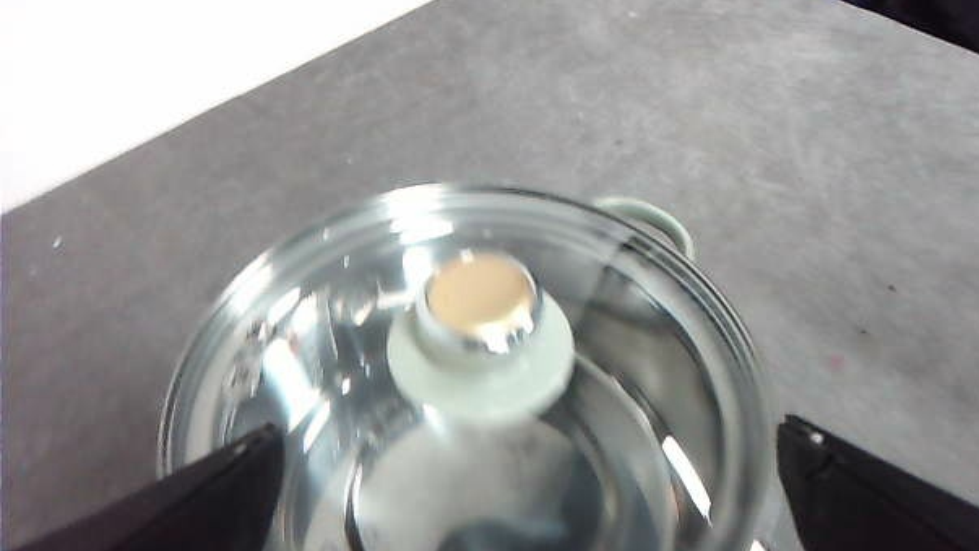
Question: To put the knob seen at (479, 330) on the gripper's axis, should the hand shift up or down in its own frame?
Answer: down

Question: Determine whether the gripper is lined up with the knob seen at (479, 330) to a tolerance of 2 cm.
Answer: no

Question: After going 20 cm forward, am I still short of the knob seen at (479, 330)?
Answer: no

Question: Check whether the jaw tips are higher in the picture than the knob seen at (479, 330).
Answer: no

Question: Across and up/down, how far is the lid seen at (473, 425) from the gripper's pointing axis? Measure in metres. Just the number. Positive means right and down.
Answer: [-0.021, 0.063]

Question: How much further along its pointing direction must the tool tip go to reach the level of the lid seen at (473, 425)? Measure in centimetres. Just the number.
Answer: 11.4

